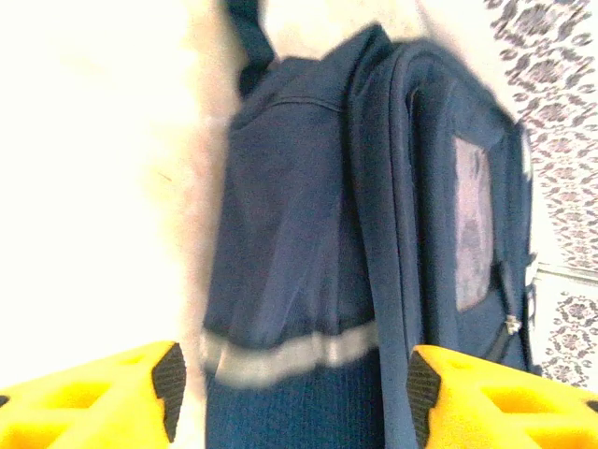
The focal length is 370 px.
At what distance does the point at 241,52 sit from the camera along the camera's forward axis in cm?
19.8

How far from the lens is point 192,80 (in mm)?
181

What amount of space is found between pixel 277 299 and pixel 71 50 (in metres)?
0.128

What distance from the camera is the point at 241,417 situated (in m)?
0.141

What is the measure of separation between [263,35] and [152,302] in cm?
15.7

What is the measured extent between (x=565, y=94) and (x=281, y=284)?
38.8 centimetres

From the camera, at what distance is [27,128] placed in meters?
0.139

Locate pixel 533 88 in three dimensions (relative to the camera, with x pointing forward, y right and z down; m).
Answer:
(0.372, 0.246, -0.142)

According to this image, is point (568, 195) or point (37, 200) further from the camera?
point (568, 195)

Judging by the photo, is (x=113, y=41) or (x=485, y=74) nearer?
(x=113, y=41)

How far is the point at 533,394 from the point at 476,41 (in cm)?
37.3

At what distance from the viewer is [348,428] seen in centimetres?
14.3

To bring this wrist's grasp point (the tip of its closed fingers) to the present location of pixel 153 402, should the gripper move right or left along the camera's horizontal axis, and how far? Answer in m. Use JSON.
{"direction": "left", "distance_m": 0.030}

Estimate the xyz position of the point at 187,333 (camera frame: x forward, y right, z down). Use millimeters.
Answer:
(198, -57, 57)

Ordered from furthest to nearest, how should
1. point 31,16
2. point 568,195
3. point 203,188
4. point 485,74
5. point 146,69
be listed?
point 568,195, point 485,74, point 203,188, point 146,69, point 31,16

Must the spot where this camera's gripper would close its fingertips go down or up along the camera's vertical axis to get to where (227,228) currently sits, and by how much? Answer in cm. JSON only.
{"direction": "up", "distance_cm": 3.4}

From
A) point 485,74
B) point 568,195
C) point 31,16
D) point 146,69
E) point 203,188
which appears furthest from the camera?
point 568,195

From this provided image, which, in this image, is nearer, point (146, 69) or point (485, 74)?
point (146, 69)

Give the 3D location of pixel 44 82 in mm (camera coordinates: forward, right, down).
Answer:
(141, -96, -56)

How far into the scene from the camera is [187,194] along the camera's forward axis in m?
0.188

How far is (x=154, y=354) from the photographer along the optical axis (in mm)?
81

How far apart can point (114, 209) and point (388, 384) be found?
5.40 inches

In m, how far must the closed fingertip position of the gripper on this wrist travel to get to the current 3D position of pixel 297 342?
0.052

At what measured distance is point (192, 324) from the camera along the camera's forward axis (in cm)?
20.0

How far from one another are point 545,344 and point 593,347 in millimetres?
72

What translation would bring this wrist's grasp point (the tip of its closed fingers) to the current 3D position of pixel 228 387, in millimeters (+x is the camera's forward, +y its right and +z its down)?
(48, -26, 28)

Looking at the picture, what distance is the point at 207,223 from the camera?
199mm
